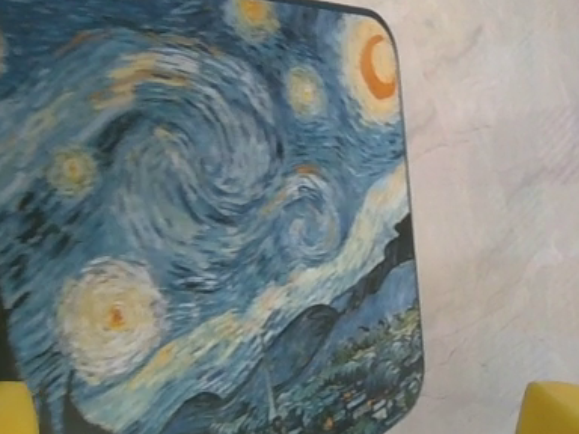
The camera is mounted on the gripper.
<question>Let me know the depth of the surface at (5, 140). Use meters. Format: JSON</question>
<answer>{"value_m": 0.098}</answer>
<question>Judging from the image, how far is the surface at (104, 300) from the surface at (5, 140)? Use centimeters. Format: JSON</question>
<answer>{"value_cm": 3.5}</answer>
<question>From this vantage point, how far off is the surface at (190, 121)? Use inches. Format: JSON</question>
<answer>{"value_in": 5.0}</answer>
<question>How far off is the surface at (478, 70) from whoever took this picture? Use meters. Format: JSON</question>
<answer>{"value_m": 0.410}</answer>
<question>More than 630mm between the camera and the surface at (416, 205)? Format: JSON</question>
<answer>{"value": false}</answer>
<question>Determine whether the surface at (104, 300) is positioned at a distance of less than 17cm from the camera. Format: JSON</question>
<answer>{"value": true}</answer>
